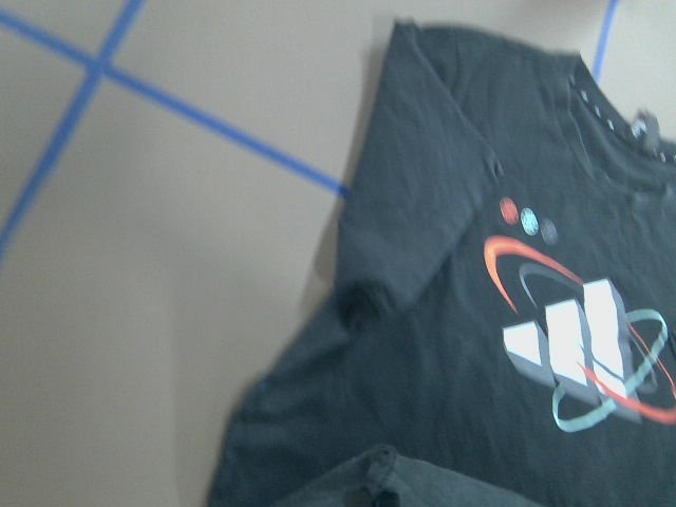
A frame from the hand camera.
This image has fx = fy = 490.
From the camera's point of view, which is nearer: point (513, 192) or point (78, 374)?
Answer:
Point (78, 374) is closer to the camera.
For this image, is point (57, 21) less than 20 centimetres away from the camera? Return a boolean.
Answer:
False
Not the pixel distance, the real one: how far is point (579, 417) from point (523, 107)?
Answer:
approx 28.8 centimetres
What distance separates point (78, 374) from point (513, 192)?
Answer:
approx 37.3 centimetres
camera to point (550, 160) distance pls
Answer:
It's 46.5 centimetres away.
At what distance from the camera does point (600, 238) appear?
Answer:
Depth: 47.4 centimetres.
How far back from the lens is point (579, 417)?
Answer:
43.4 centimetres or so.
